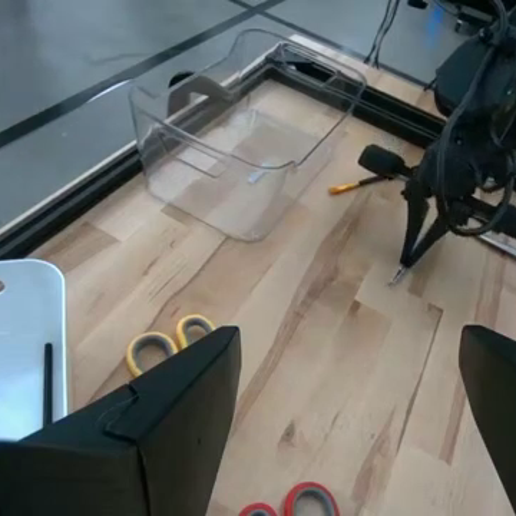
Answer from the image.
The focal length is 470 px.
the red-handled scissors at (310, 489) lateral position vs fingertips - left: 1.2cm
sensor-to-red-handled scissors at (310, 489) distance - 33.2cm
